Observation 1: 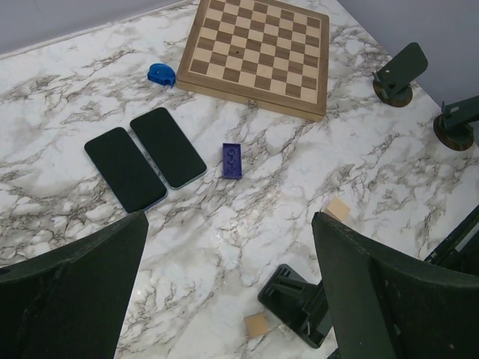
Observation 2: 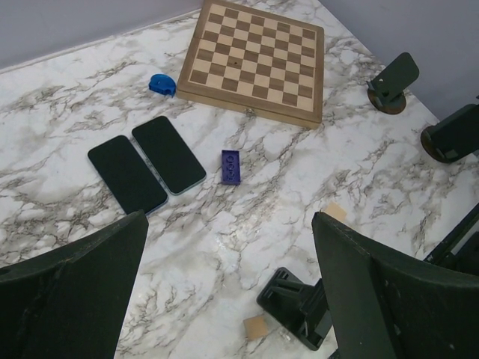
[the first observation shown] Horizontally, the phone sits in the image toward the left.
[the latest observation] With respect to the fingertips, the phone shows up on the left side of the frame.
